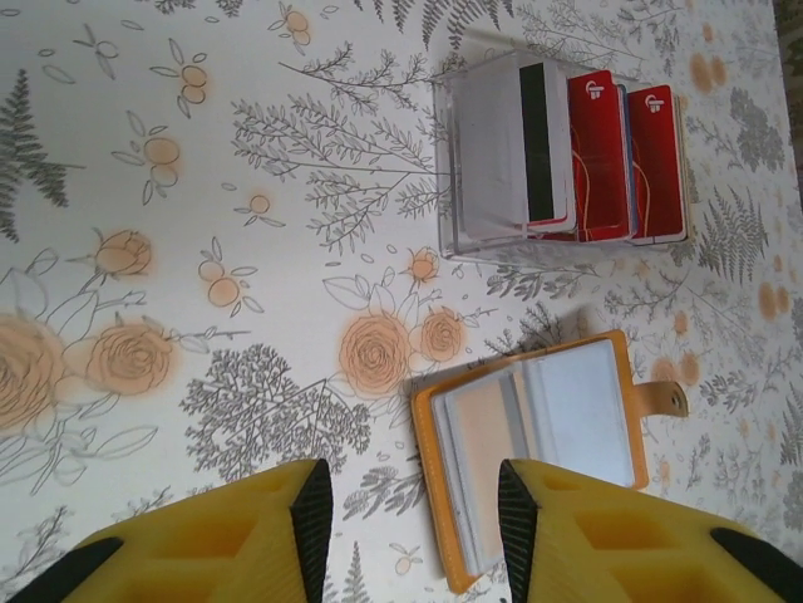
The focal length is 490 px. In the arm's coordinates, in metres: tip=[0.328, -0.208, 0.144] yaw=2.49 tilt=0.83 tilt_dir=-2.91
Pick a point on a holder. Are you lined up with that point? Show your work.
Holder: pixel (533, 434)
Spot straight below the gripper: (233, 427)
Error right in the picture ≈ 0.165 m
Error up in the picture ≈ -0.014 m
Picture right, in the arm's axes = (cos(yaw), sin(yaw)) = (cos(2.49), sin(2.49)) = (-0.795, 0.606)
Picture up, in the arm's axes = (-sin(yaw), cos(yaw)) = (-0.606, -0.795)
Move = error right · picture right + error up · picture up = 0.165 · (-0.795, 0.606) + (-0.014) · (-0.606, -0.795) = (-0.123, 0.111) m
Target = tip + move = (0.328, -0.208) + (-0.123, 0.111) = (0.205, -0.097) m
Length of the move = √((-0.123)² + 0.111²) = 0.166 m
Lined up (within 0.02 m)? 0.166 ≥ 0.02, so no
